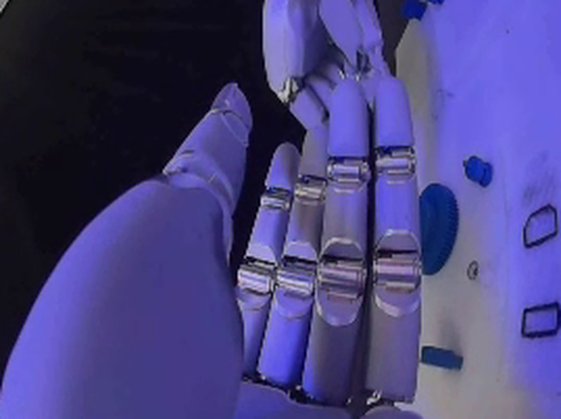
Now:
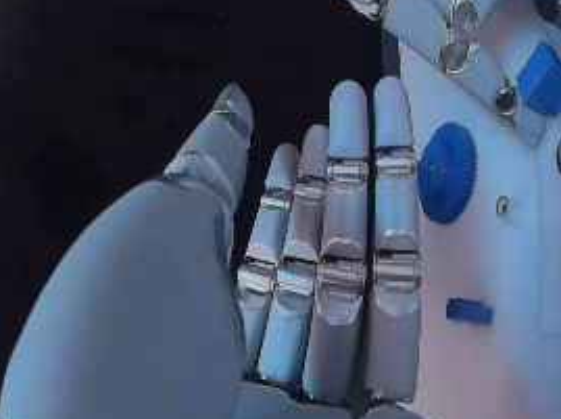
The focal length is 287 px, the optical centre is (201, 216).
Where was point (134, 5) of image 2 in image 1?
[145, 29]
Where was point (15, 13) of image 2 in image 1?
[28, 25]
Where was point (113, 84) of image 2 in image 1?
[122, 106]
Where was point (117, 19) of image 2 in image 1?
[128, 42]
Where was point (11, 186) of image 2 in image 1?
[17, 196]
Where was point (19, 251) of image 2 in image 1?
[23, 261]
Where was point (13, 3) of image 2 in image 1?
[26, 14]
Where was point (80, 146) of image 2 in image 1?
[87, 165]
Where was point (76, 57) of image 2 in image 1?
[86, 76]
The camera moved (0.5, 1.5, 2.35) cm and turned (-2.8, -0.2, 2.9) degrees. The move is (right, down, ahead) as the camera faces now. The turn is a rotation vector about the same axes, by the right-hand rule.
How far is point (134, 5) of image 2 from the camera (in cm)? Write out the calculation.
Same point in image 1: (145, 29)
Lens distortion: too large to triangulate
Estimated depth ~ 69.9 cm
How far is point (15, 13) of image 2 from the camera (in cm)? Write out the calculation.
Same point in image 1: (28, 25)
Lens distortion: too large to triangulate
Estimated depth ~ 82.1 cm
